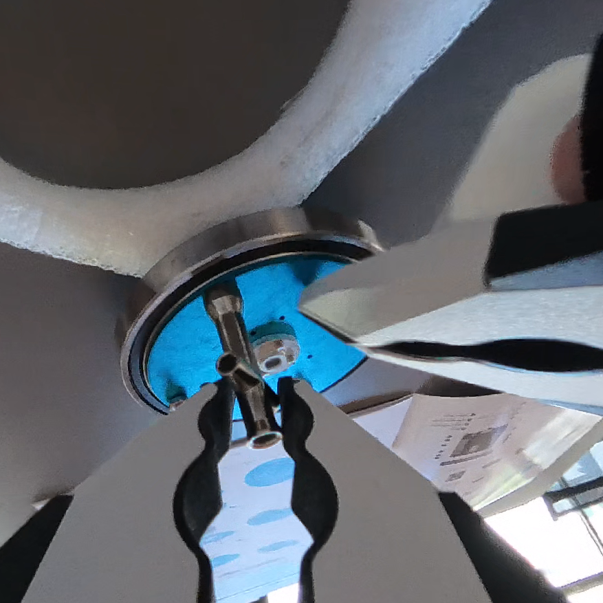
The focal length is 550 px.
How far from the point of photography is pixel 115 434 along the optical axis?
0.232m

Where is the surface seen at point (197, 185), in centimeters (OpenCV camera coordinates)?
(-2.8, -2.6, 15.2)

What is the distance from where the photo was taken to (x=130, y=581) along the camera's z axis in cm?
7.0

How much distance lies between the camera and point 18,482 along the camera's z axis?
0.232m

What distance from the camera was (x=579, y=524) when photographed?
341.8cm

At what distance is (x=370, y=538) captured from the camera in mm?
81

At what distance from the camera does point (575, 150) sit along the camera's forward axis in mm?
115

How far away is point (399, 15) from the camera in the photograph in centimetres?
14.1

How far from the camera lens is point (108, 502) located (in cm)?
8.6

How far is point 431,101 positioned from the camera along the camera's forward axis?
0.167 meters
